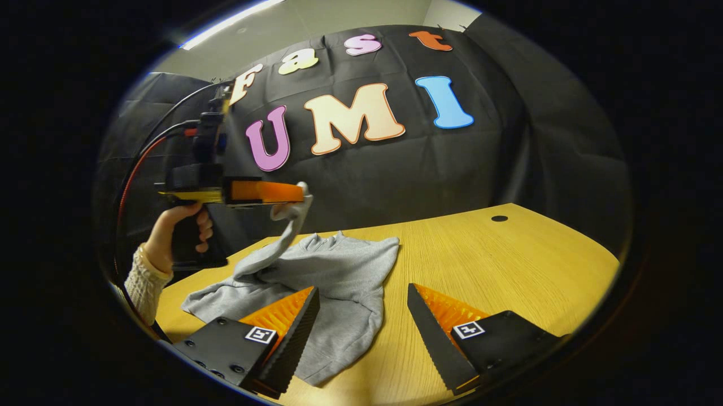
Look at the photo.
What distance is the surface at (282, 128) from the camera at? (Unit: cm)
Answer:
68.1
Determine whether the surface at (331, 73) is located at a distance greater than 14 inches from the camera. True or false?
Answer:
True.
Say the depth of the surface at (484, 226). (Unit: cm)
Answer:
41.0
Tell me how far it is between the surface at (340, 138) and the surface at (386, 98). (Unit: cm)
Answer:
26.2
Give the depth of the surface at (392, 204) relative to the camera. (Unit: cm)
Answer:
68.0
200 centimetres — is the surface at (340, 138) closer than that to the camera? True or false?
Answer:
True.
